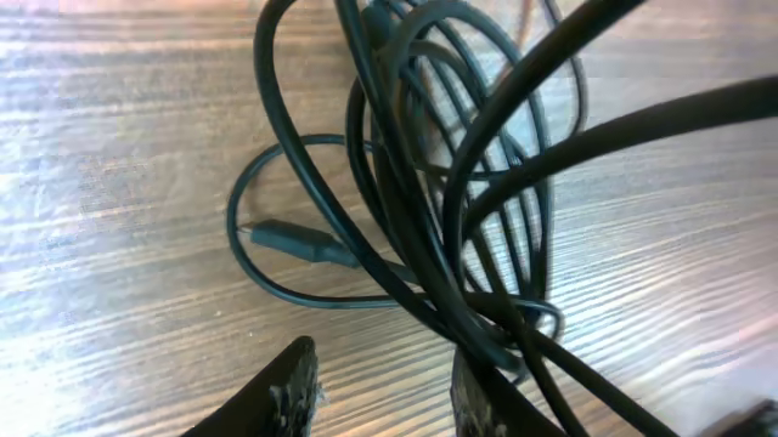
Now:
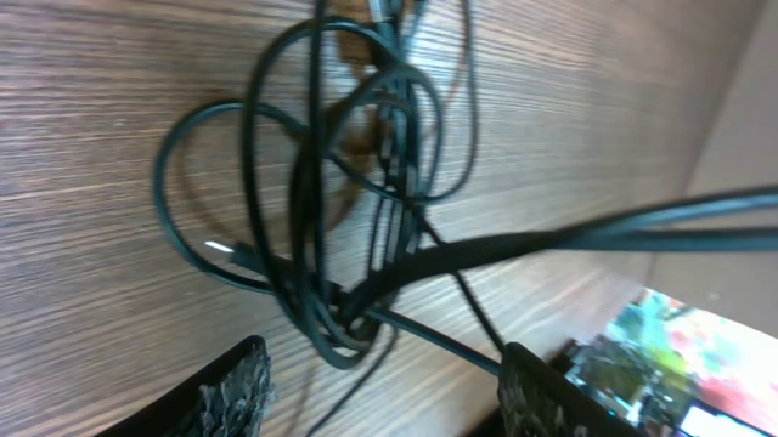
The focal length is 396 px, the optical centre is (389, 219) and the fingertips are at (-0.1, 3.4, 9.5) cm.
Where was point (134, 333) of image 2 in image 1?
[170, 349]
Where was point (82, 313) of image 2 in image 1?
[120, 327]
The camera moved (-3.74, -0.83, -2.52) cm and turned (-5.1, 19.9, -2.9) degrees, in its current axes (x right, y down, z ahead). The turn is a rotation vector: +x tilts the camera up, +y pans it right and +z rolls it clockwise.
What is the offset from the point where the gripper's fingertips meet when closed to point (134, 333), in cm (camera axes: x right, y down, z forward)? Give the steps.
Match in image 1: (170, 349)
Lens distortion: small
Without the rotation = (170, 349) rotated by (5.1, -19.9, 2.9) degrees = (-61, 328)
Parallax in x = -61 - 134 = -195 px
Pixels from centre = -61 - 389 = -450 px
Depth = (focal length · move right - pixels from centre · move ahead) / parallax = (396 · (-3.74) - (-450) · (-2.52)) / (-195) = (-1481.04 - 1134) / (-195) = -2615.04 / (-195) = 13.4 cm
Right of the camera ≈ -8.8 cm
Down from the camera ≈ 3.9 cm
From the fingertips = (right, down, depth) - fingertips = (-8.8, 3.9, 13.4) - (-0.1, 3.4, 9.5) = (-8.7, 0.5, 3.9) cm
Is that point where the fingertips would close? no
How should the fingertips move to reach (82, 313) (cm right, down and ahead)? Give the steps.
Match in image 1: (120, 327)
Lens distortion: small
Without the rotation = (120, 327) rotated by (5.1, -19.9, 2.9) degrees = (-153, 302)
Parallax in x = -153 - 82 = -235 px
Pixels from centre = -153 - 389 = -542 px
Depth = (focal length · move right - pixels from centre · move ahead) / parallax = (396 · (-3.74) - (-542) · (-2.52)) / (-235) = (-1481.04 - 1365.84) / (-235) = -2846.88 / (-235) = 12.1 cm
Right of the camera = (x - centre x) · depth / focal length = (82 - 389) · 12.1 / 396 = -9.4 cm
Down from the camera = (y - centre y) · depth / focal length = (313 - 219) · 12.1 / 396 = 2.9 cm
From the fingertips = (right, down, depth) - fingertips = (-9.4, 2.9, 12.1) - (-0.1, 3.4, 9.5) = (-9.3, -0.5, 2.6) cm
Is that point where the fingertips would close? no
